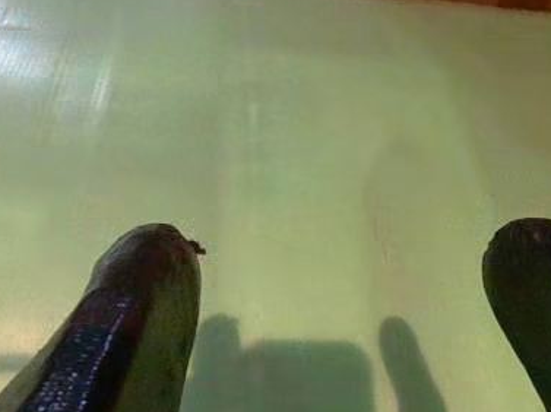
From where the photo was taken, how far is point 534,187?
0.27 metres

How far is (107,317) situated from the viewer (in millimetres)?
70

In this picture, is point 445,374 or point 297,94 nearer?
point 445,374

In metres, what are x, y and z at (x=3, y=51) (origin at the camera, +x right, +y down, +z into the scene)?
(-0.129, -0.073, 0.290)

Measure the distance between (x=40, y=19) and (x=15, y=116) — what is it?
2.87 inches

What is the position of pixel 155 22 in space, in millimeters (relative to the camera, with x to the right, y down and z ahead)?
(-63, -97, 319)

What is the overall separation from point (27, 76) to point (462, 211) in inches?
8.15

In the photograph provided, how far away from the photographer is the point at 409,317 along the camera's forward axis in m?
0.22

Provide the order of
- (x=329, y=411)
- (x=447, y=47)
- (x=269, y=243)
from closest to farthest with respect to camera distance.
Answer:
(x=329, y=411) → (x=269, y=243) → (x=447, y=47)

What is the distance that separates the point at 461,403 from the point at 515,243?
4.80 inches

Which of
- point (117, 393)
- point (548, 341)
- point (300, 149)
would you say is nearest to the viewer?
point (117, 393)

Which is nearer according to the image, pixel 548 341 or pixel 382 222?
pixel 548 341

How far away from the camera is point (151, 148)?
10.20 inches

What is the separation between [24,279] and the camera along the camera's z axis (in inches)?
8.27

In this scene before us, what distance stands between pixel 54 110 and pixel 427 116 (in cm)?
17.6

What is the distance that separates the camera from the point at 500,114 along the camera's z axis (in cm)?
30.5

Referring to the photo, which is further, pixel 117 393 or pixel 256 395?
pixel 256 395

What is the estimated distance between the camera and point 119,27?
31.3 centimetres

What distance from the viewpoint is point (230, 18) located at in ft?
1.08

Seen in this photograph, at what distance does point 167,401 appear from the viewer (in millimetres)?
80

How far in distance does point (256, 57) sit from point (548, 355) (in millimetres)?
252

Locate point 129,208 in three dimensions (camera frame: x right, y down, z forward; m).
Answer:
(-0.057, 0.001, 0.236)
